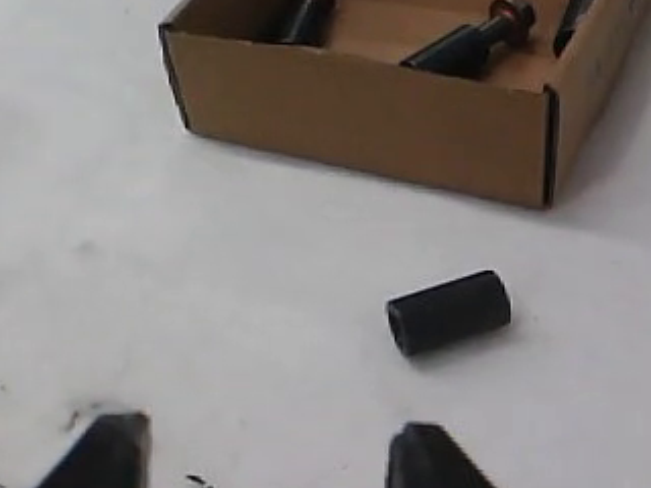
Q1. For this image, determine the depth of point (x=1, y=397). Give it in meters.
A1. 0.314

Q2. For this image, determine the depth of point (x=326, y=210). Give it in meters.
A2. 0.359

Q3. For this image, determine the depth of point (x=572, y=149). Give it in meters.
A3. 0.348

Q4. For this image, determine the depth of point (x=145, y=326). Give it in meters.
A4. 0.329

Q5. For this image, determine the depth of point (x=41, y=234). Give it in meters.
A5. 0.369

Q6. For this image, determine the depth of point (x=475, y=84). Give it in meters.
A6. 0.320

